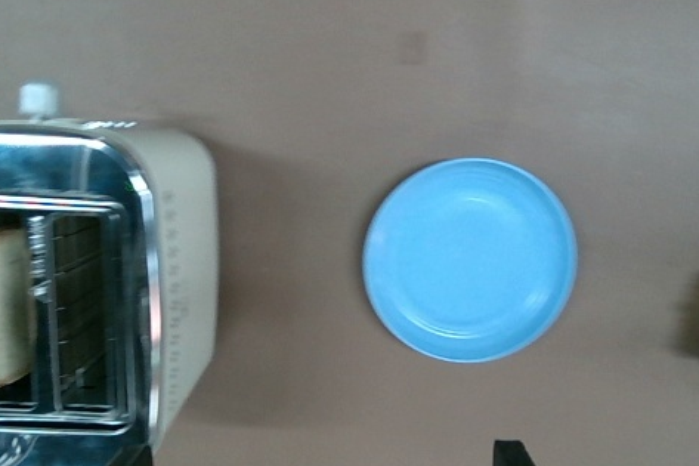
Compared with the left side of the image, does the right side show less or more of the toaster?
Less
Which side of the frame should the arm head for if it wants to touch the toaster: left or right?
Left
